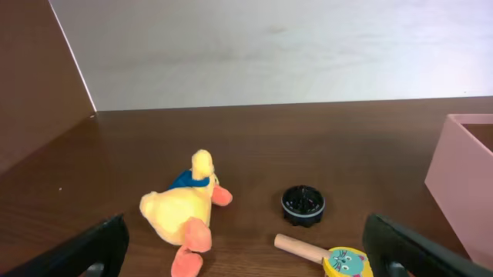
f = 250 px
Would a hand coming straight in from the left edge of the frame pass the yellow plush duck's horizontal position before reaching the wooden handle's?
yes
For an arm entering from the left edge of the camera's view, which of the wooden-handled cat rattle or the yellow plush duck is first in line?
the yellow plush duck
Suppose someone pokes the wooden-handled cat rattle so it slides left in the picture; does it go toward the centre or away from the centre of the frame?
toward the centre
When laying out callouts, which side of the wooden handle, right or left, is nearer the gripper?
left
